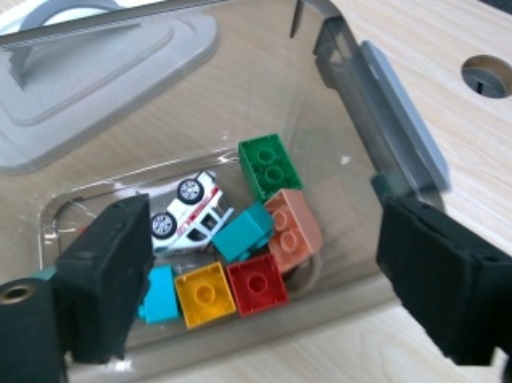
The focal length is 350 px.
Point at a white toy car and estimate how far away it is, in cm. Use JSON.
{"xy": [185, 226], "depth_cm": 22.1}
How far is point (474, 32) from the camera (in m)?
0.335
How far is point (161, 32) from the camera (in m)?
0.183
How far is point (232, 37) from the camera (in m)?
0.197
